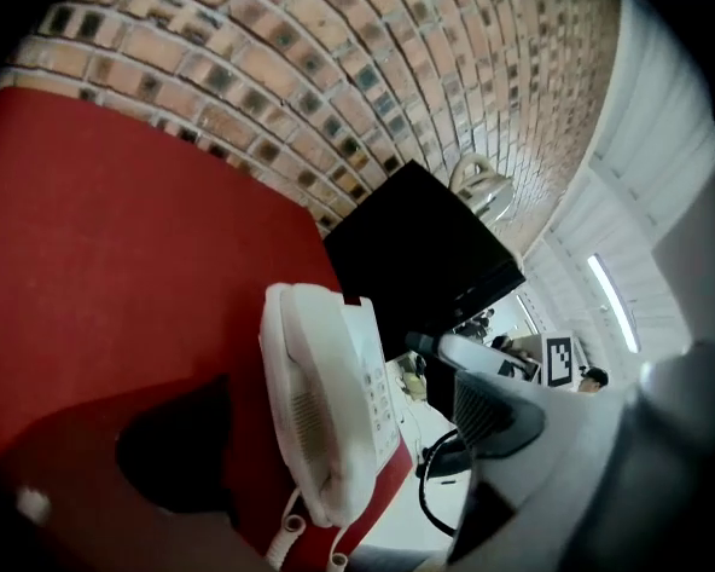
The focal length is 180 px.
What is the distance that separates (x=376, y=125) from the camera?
0.364 metres

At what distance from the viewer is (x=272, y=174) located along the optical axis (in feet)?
1.225

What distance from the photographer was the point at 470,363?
0.141 m

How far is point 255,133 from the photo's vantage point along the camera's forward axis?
28.0 centimetres

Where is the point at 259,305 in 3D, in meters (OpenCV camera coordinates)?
(-0.130, 0.025, 0.220)

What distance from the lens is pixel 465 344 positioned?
5.70 inches

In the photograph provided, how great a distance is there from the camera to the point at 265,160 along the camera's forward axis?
33.7 cm

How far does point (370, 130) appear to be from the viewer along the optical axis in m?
0.371

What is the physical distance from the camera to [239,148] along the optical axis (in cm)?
28.8

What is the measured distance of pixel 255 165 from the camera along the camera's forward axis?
33.6 cm
